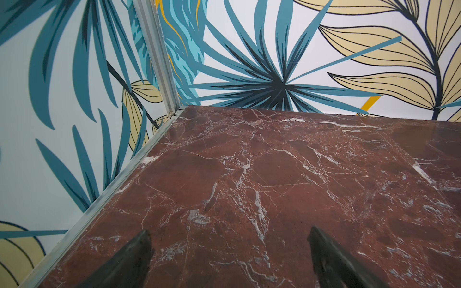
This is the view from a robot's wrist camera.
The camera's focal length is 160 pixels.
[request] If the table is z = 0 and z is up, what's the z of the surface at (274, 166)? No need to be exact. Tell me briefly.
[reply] Its height is 0 millimetres.
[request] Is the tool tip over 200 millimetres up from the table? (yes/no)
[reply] no
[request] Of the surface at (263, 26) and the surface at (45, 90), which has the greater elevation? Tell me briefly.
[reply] The surface at (263, 26) is higher.
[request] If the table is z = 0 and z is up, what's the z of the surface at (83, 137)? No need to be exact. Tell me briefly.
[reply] It's 53 millimetres up.
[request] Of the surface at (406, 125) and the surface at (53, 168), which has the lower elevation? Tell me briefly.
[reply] The surface at (406, 125) is lower.
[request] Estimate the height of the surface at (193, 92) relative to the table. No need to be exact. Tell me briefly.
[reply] It's 23 millimetres up.
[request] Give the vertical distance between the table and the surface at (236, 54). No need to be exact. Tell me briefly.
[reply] It's 115 millimetres up.
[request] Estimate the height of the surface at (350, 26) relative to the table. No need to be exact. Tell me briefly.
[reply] It's 164 millimetres up.
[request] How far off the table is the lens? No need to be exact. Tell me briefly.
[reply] It's 206 millimetres up.
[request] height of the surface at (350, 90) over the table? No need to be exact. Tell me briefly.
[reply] Its height is 44 millimetres.
